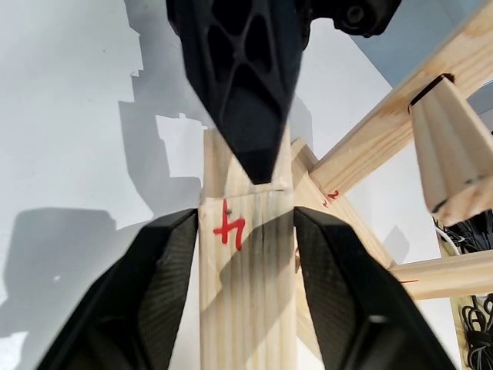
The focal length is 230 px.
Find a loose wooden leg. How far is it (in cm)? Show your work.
Position in the image: (246, 308)
Opposite edges: (200, 249), (294, 249)
Size in pixels = 294 - 200 = 94 px
Physical size ≈ 3.7 cm
Distance = focal length · physical size / size in pixels = 230 · 3.7 / 94 = 9.1 cm
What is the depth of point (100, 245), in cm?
12.7
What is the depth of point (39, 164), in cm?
12.3
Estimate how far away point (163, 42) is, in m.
0.20
